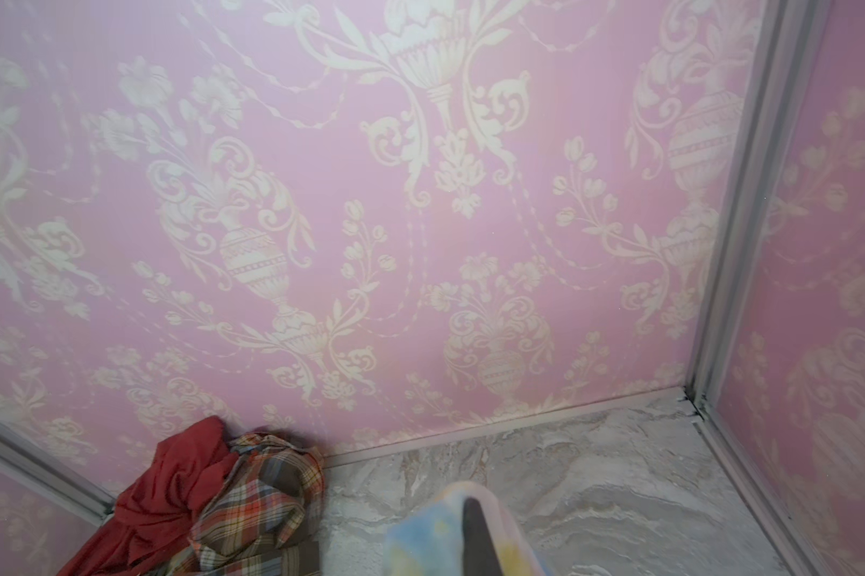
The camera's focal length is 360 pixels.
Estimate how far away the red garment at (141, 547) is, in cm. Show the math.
Physical span: about 11.1 cm
Edge pixels: (108, 521), (161, 563)
Apparent span = sqrt((161 - 108)^2 + (563 - 521)^2) = 68 px
Distance from the camera = focal length * physical span / apparent span = 360 * 11.1 / 68 = 58.8 cm
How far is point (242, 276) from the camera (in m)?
0.481
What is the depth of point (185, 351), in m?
0.553
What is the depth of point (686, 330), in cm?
56.8
